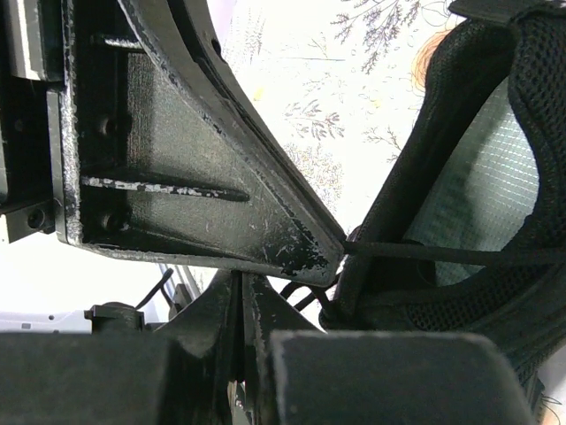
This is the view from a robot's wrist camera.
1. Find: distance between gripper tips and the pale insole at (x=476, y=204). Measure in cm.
9.7
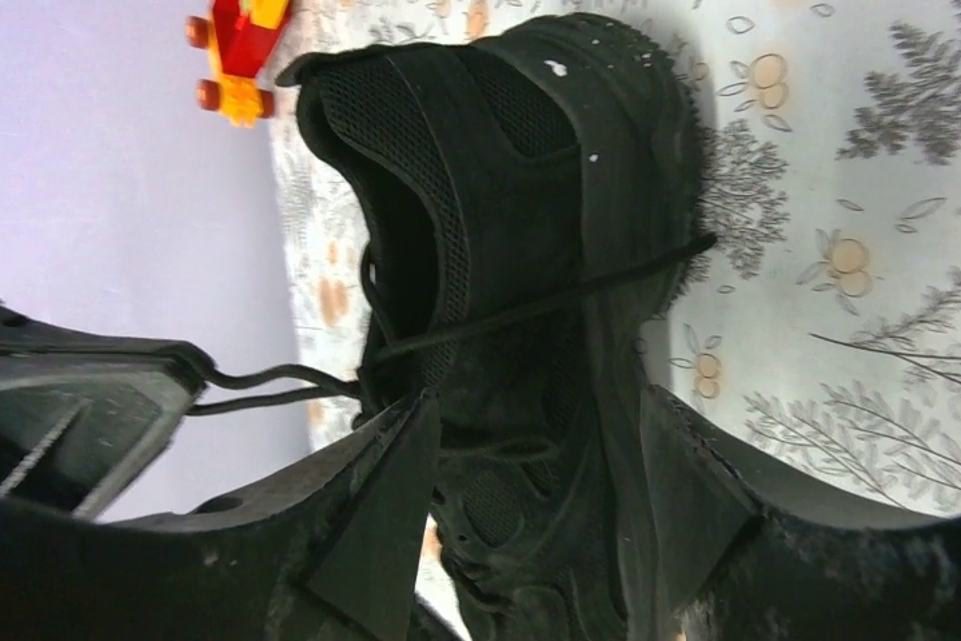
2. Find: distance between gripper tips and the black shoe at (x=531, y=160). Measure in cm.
6.4
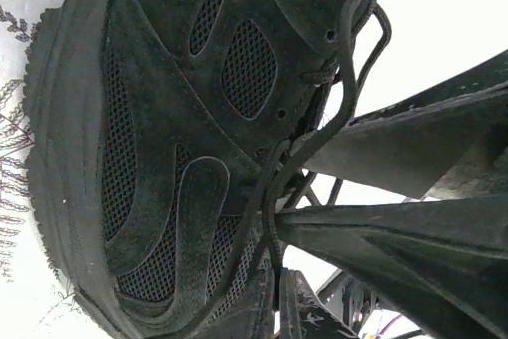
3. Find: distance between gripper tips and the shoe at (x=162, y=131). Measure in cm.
6.5
